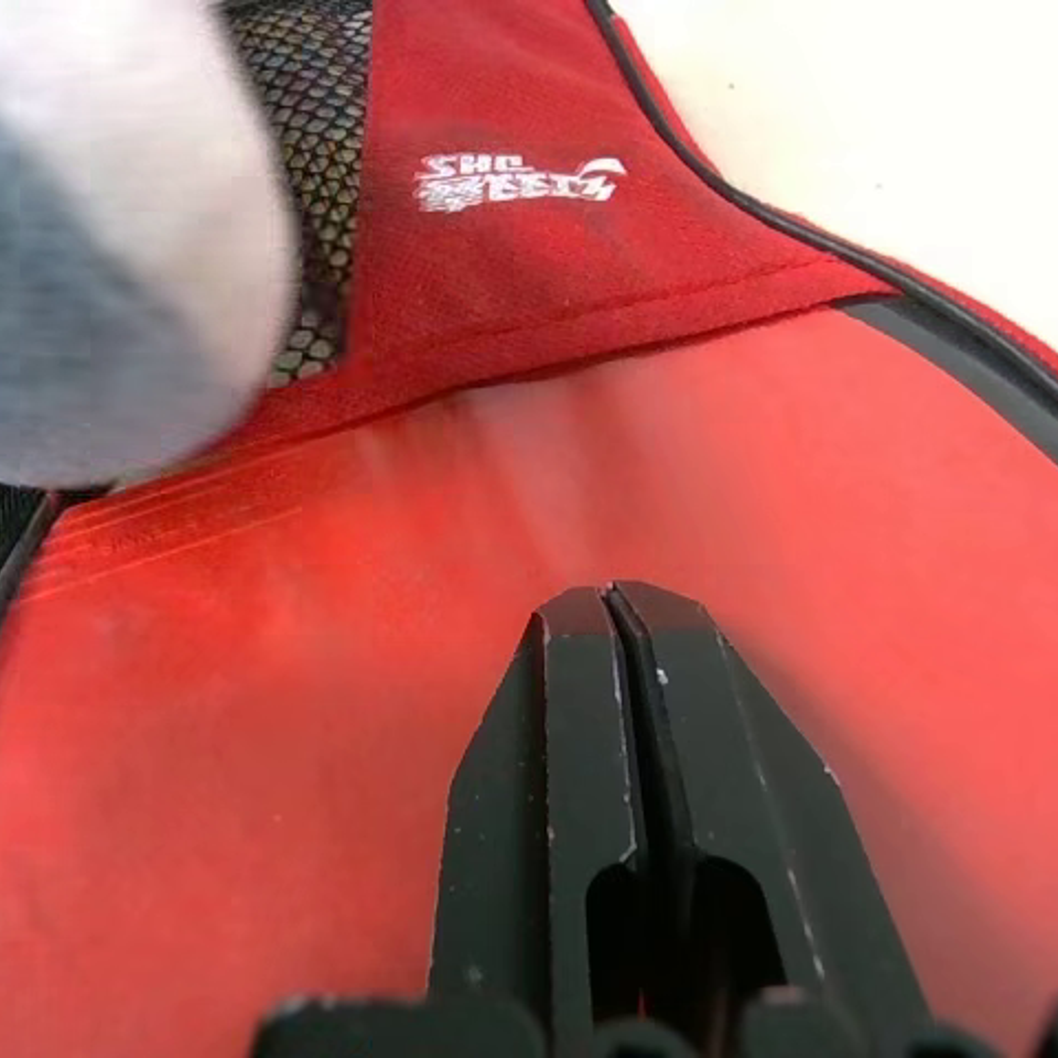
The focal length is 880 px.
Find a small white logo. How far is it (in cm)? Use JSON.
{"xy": [516, 181], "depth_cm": 13.6}
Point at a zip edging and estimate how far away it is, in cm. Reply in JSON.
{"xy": [1043, 408], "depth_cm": 11.5}
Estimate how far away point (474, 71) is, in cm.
15.1
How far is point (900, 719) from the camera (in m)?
0.093
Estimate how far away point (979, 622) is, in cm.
9.9
